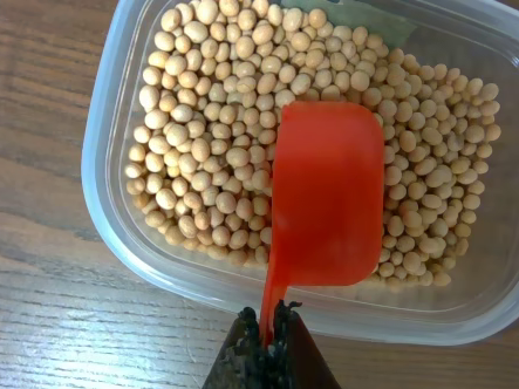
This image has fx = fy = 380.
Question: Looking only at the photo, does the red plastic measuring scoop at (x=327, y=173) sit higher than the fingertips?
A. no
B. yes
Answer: B.

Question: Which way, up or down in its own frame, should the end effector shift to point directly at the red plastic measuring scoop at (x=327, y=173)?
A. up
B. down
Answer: A.

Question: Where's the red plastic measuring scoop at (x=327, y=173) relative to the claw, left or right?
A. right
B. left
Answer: A.

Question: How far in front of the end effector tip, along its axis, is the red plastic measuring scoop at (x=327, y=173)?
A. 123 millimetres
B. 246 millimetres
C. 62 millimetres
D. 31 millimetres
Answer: D.

